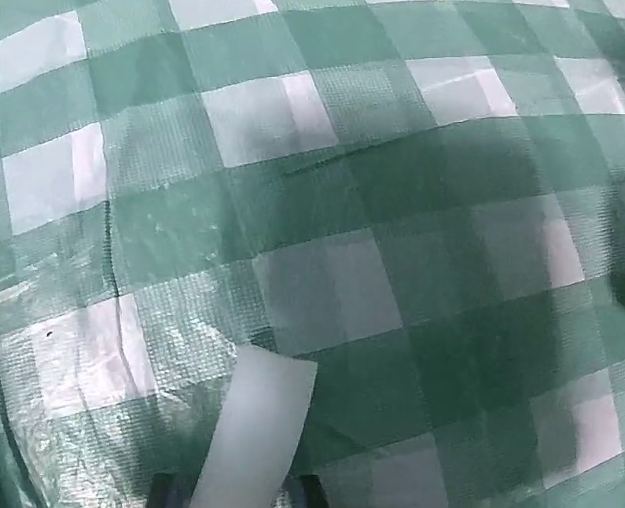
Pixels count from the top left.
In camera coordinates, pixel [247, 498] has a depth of 10.6 cm.
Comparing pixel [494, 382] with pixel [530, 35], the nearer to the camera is pixel [494, 382].
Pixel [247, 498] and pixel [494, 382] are 7.8 cm apart.
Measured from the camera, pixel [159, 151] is 13.9 cm away.
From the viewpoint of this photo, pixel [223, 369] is 12.3 cm away.
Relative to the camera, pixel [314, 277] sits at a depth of 13.3 cm.
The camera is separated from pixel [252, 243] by 13.4 cm.
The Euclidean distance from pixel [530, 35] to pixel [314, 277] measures 14.2 cm.
